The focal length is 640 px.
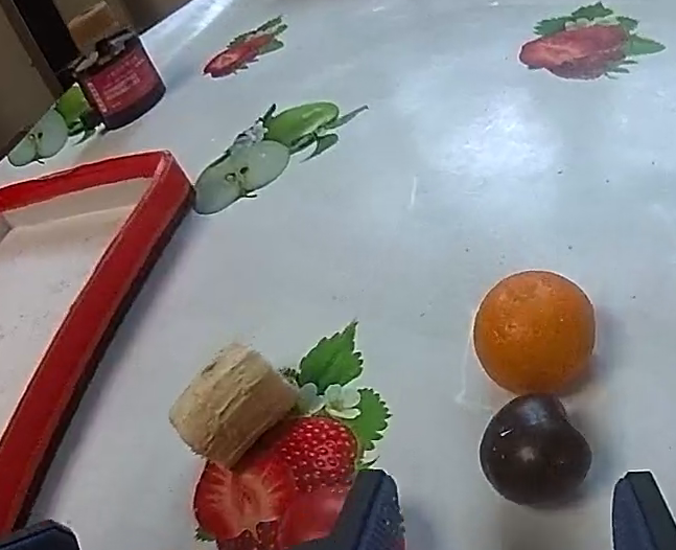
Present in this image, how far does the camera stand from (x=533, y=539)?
0.484 feet

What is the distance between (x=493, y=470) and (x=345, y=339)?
0.084 meters

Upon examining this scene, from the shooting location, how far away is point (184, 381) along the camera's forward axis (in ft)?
0.790

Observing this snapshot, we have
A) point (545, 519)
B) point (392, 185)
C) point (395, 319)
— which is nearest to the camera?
point (545, 519)

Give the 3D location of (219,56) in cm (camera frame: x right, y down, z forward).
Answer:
(-10.0, -17.0, 48.7)

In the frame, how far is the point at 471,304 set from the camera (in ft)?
0.688

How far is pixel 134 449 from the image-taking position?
0.227m

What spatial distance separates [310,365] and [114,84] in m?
0.327

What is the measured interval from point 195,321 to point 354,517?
170 millimetres

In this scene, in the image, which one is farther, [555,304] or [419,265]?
[419,265]

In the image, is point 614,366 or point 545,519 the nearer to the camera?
point 545,519

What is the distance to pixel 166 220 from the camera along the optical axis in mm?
308

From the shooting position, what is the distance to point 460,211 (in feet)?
0.801

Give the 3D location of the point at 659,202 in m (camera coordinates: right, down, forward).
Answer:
(0.113, -0.028, 0.208)

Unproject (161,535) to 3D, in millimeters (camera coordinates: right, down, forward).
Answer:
(-62, 83, 196)

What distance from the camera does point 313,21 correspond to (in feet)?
1.519

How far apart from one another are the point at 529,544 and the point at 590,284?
0.088 meters

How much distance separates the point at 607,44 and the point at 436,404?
220 millimetres

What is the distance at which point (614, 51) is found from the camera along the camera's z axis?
11.37 inches

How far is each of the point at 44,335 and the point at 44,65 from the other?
192.5 cm

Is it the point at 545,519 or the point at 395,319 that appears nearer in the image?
the point at 545,519

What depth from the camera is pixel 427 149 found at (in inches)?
11.09

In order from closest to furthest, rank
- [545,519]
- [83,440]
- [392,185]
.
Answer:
[545,519] < [83,440] < [392,185]
